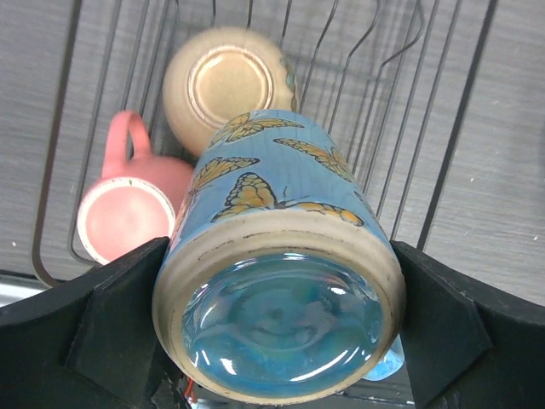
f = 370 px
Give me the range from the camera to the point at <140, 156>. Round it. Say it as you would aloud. twenty-eight centimetres
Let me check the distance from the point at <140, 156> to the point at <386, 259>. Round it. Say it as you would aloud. twenty-three centimetres
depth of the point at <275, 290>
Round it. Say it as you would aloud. eleven centimetres
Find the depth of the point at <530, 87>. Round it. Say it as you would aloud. thirty-five centimetres
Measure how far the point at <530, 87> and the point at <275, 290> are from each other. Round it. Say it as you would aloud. thirty-eight centimetres
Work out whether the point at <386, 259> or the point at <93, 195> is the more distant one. the point at <93, 195>
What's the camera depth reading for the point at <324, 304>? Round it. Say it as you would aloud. eleven centimetres
